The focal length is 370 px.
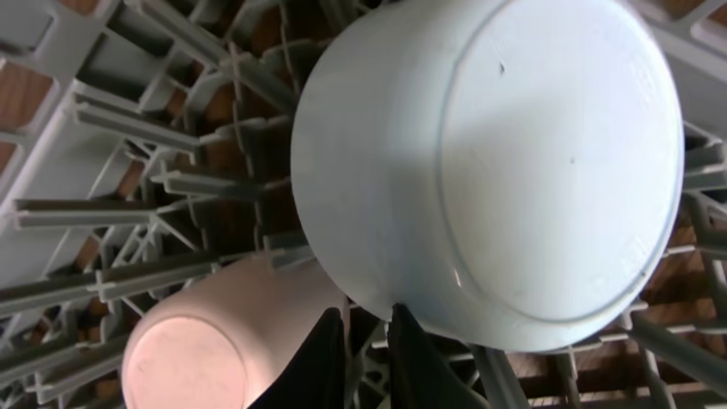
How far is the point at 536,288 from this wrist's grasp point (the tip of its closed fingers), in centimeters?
4.4

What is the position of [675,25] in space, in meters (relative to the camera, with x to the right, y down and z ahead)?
(0.118, -0.066, 0.137)

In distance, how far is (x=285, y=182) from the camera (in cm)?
21.8

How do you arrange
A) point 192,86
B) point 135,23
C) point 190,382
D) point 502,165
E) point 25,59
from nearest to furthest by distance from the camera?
point 502,165 → point 190,382 → point 25,59 → point 135,23 → point 192,86

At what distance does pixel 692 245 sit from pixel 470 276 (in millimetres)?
164

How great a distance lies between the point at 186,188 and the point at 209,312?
2.31 inches

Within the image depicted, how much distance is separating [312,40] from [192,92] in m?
0.082

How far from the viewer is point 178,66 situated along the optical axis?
23.3 cm

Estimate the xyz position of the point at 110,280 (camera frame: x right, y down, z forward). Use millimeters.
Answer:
(-102, 32, 150)

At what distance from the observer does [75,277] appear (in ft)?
0.699

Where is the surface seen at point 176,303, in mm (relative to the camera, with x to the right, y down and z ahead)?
(-61, 34, 123)

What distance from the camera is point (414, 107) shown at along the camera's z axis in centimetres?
7.6

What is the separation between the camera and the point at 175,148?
21.2 centimetres

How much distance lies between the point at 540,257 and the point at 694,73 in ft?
0.437

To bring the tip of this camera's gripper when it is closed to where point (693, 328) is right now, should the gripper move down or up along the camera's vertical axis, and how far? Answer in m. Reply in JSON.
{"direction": "down", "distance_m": 0.025}

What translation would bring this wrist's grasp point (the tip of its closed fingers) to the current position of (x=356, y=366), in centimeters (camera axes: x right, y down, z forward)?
(-0.2, 5.4, 10.4)

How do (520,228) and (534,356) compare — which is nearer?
(520,228)

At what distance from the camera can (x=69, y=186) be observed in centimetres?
22.4

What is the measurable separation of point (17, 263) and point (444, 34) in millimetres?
283

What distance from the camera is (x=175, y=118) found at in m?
0.231

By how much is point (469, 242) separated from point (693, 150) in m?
0.095

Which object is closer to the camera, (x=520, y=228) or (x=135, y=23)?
(x=520, y=228)

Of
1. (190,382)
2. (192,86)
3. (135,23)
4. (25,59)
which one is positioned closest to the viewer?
(190,382)

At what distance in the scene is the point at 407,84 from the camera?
0.249ft

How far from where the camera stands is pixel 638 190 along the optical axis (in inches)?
3.25

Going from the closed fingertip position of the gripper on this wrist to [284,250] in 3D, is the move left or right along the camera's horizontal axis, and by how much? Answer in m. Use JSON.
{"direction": "left", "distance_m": 0.028}

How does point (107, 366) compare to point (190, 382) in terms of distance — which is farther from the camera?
point (107, 366)
